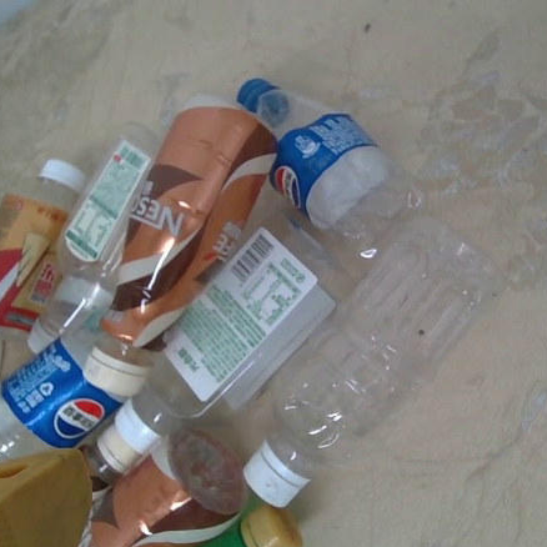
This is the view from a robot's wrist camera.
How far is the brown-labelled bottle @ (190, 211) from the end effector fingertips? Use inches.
7.3 in
